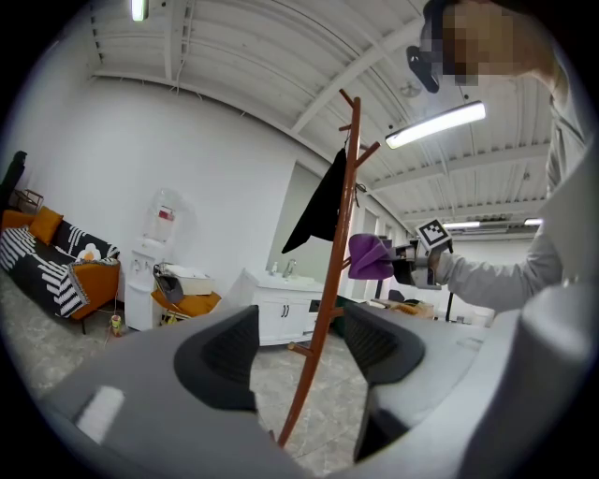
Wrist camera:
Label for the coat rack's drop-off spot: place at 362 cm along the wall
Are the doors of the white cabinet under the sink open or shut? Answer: The white cabinet's doors are shut.
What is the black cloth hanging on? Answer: A reddish-brown coat rack.
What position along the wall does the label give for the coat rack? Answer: The label gives 362 cm along the wall.
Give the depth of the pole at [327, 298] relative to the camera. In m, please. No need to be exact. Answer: Around 0.3 meters
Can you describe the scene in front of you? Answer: You are in a white-walled room with a grey floor and bright ceiling lights, facing a reddish-brown coat rack with a black cloth on it. A person on the right is holding a device near something purple by the rack. In the background there are an orange sofa with a black and white throw, a water dispenser and a white sink cabinet.
